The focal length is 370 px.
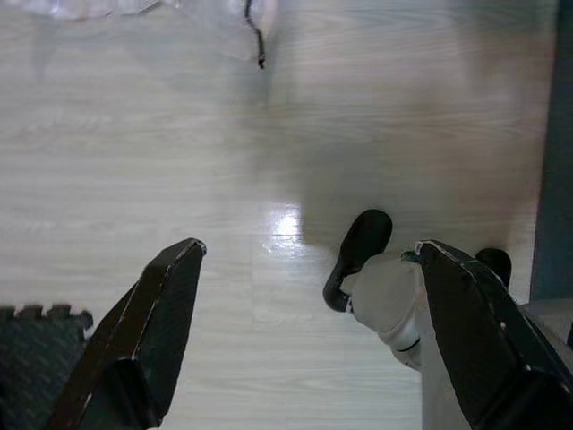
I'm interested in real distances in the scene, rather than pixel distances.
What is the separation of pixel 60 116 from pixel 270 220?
1.366 ft

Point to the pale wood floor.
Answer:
[134,178]

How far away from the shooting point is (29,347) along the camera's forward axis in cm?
72.4

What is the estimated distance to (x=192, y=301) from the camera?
98 millimetres

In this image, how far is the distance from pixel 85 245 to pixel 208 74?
1.278 feet

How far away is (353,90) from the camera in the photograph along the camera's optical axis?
0.593m

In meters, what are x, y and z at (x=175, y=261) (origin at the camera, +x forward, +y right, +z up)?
(0.087, -0.028, -0.011)

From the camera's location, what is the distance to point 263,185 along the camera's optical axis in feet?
2.108

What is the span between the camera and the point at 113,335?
6.9cm

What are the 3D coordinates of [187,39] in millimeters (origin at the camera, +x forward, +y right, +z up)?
(599, -170, 290)

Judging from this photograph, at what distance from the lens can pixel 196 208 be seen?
652 mm

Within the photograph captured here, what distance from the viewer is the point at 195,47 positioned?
0.601 m

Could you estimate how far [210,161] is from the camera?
25.11 inches

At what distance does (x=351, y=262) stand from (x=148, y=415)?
52.8 centimetres

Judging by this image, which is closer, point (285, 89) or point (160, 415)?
point (160, 415)

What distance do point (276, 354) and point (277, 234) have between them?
0.757 feet

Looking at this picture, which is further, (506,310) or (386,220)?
(386,220)
